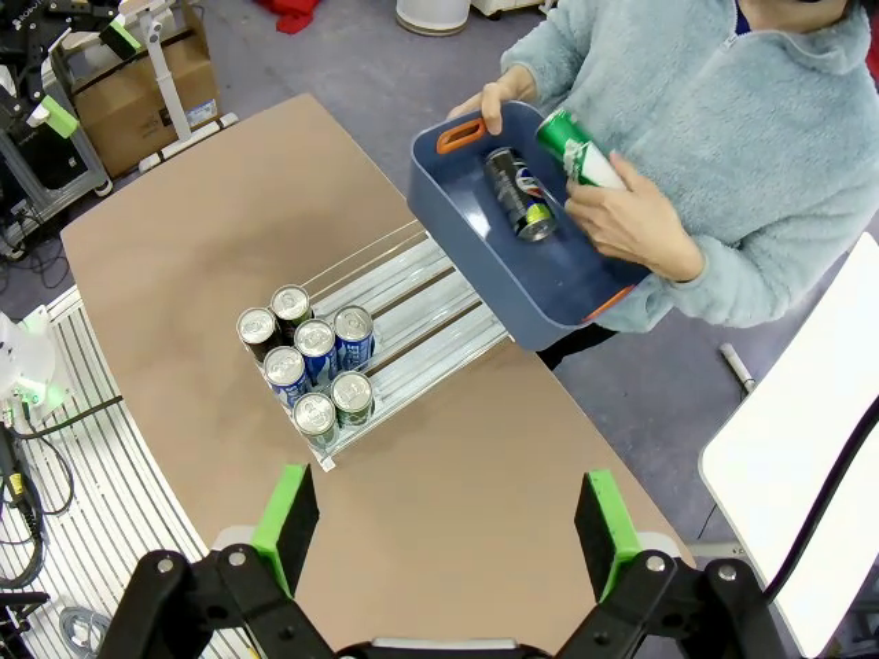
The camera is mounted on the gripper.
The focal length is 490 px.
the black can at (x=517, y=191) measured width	5.2 cm.
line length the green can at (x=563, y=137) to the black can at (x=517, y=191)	9.4 cm.
